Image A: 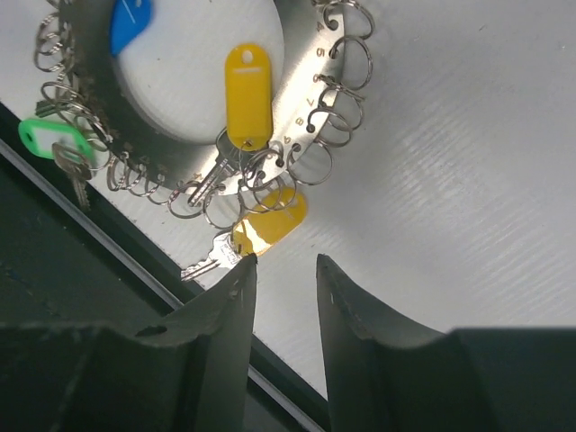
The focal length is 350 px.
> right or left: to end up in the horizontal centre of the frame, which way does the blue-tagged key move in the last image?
right
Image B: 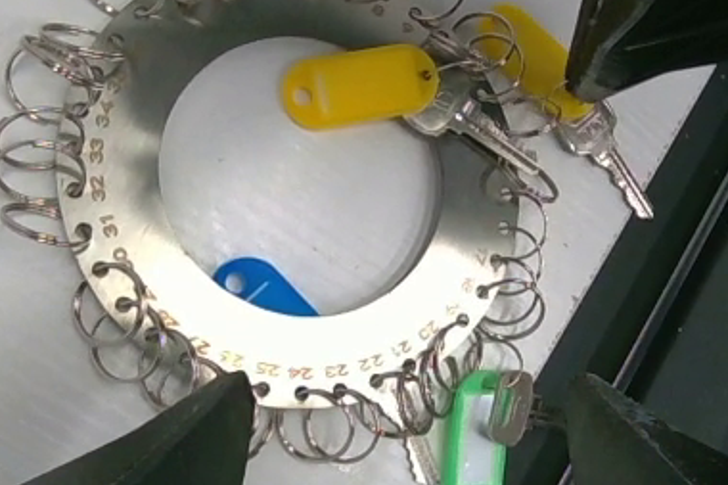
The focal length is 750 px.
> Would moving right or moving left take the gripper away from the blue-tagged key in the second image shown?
right
